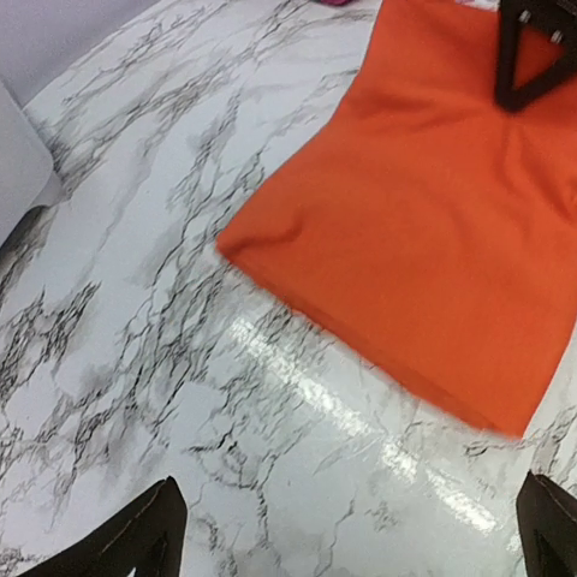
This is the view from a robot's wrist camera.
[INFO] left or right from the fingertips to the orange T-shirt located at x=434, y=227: Right.
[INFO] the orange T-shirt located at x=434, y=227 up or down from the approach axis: Up.
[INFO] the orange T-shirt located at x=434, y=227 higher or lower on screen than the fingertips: Higher.
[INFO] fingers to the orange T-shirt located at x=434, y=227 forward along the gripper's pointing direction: 6.4 in.
